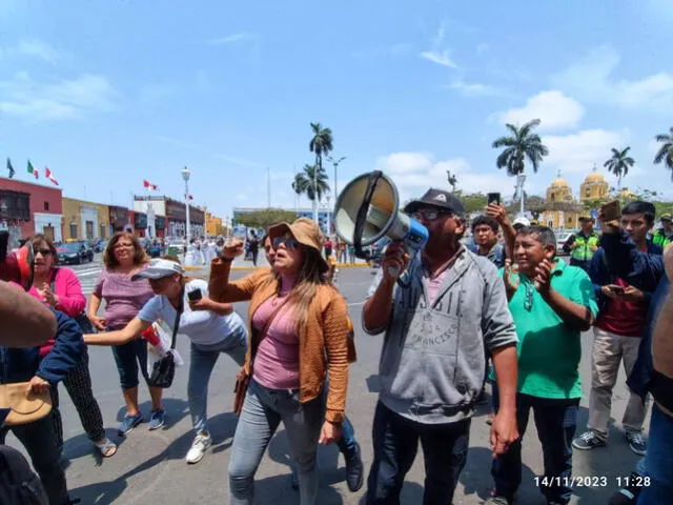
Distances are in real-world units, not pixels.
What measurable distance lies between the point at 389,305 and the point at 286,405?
0.85 metres

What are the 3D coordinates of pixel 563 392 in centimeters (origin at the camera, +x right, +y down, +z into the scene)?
(136, 84, 232)

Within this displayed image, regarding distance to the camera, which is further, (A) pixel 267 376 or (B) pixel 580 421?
(B) pixel 580 421

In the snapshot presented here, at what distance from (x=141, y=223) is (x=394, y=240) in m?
67.9

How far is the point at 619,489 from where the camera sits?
251 cm

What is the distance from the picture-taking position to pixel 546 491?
8.21 feet

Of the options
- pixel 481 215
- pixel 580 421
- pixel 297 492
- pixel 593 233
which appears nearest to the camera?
pixel 297 492

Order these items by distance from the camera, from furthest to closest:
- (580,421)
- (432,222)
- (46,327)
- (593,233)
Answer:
(593,233), (580,421), (432,222), (46,327)

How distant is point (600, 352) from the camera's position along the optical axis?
323cm

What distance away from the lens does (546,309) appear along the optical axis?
7.81 feet

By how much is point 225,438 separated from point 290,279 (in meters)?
1.98

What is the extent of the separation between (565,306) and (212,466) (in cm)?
276

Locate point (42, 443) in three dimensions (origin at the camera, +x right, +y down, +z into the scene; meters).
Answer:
(-1.75, 1.14, 2.30)

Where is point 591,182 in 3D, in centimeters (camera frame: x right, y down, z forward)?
(4141, -1136, 6288)

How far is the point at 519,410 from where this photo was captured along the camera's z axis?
244 cm

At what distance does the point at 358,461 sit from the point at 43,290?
8.59 ft

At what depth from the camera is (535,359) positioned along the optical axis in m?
2.36

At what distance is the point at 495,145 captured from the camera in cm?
3947

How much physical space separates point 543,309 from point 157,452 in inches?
125

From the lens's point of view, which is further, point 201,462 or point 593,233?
point 593,233

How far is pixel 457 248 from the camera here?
6.44ft

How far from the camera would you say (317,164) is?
54.0 m

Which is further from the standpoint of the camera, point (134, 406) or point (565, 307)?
point (134, 406)
